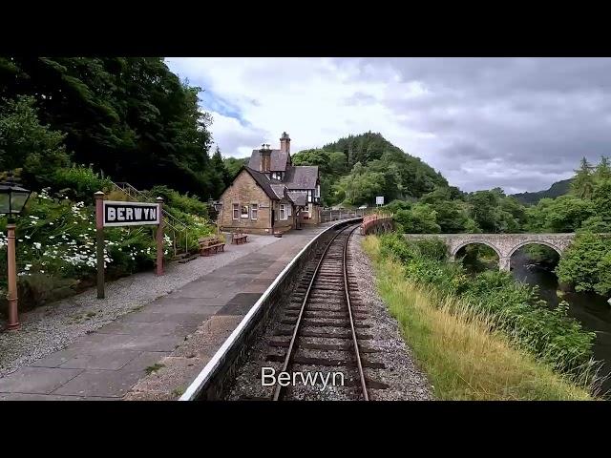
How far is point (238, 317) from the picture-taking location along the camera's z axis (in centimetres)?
645

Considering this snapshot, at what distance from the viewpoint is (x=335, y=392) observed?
429 cm

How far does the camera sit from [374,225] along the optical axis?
102 ft

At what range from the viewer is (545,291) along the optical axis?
33750 millimetres

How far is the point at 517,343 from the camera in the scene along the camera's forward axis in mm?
7113

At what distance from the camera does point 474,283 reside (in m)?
13.1

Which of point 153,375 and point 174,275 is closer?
point 153,375

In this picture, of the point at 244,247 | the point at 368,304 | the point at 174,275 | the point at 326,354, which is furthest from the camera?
the point at 244,247

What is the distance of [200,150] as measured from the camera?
1155 inches

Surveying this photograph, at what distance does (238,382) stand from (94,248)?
21.8 ft

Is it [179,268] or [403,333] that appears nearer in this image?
[403,333]

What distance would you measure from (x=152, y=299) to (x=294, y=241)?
12798 mm

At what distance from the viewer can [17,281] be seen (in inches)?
260

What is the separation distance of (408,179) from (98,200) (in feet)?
223

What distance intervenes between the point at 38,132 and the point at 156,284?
6.47m

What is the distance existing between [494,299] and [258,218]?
58.6ft

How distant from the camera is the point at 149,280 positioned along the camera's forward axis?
952cm

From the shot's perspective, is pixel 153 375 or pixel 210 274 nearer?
pixel 153 375

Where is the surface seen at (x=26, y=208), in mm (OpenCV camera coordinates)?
(-6830, -502, 8734)

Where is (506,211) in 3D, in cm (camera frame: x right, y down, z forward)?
(3392, -298, 6028)

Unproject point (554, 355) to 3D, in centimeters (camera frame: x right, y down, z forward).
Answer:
(532, 271, 764)

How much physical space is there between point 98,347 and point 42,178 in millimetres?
9048

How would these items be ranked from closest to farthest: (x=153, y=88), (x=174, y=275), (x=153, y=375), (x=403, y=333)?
(x=153, y=375) < (x=403, y=333) < (x=174, y=275) < (x=153, y=88)
